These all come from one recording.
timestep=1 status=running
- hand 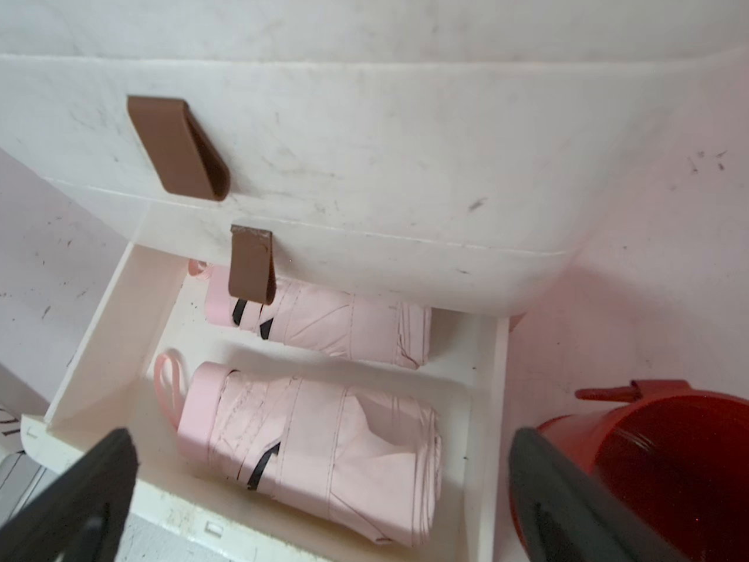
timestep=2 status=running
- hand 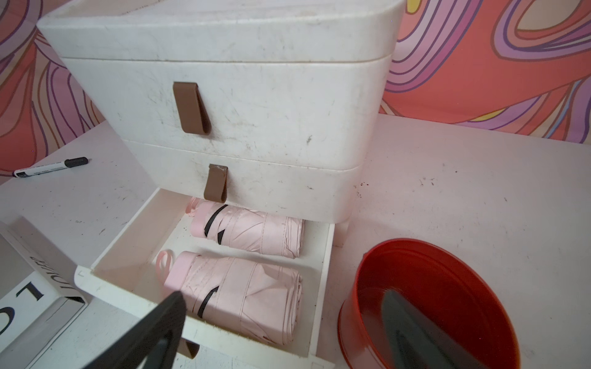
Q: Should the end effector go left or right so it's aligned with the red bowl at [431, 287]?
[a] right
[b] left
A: [a] right
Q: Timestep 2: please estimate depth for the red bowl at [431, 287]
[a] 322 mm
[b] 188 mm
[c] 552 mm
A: [b] 188 mm
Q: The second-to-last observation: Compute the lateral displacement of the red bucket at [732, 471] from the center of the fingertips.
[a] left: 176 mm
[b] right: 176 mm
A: [b] right: 176 mm
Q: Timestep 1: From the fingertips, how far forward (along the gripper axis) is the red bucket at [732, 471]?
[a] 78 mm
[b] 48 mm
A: [b] 48 mm
